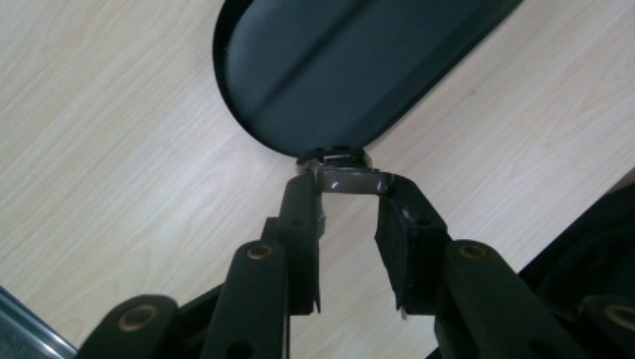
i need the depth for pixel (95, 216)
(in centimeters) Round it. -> About 28cm.
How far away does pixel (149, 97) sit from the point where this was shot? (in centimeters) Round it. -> 26cm from the camera.
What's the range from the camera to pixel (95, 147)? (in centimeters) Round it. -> I'd estimate 27cm.
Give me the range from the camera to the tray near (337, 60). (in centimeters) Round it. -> Depth: 26cm.
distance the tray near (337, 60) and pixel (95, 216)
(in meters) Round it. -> About 0.24m apart.
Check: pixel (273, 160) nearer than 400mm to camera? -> yep
